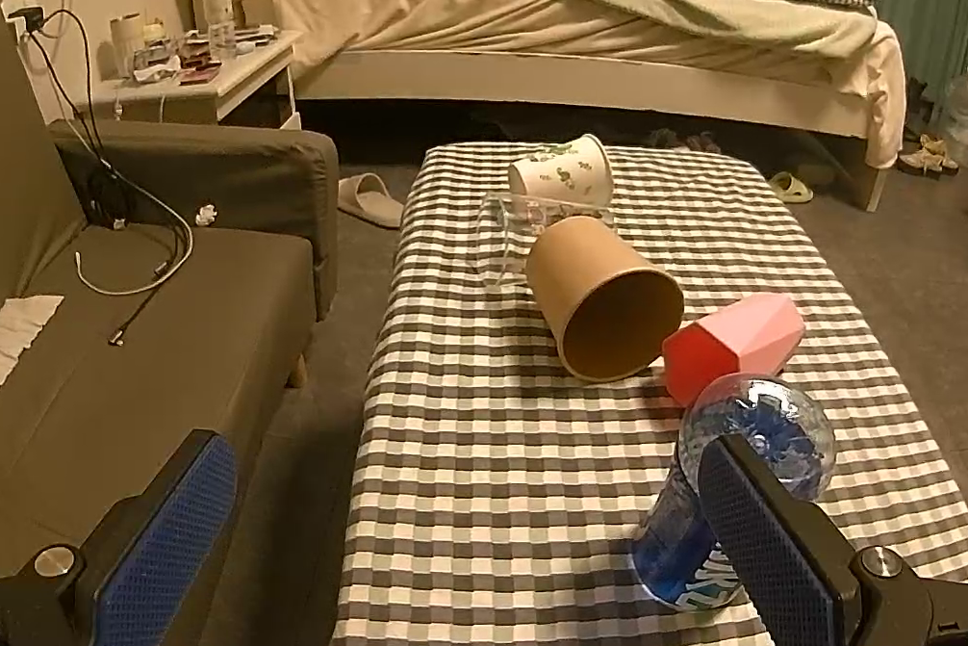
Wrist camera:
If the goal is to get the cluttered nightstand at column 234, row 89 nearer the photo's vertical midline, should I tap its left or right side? Left
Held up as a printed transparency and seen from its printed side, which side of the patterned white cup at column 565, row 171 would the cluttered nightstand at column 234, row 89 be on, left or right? Left
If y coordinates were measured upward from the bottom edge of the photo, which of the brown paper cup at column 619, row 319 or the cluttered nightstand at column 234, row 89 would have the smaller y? The brown paper cup
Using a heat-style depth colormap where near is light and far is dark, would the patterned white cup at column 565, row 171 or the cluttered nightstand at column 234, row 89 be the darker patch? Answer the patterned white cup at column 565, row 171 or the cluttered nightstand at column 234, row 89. The cluttered nightstand
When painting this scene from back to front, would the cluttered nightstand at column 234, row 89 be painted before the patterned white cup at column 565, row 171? Yes
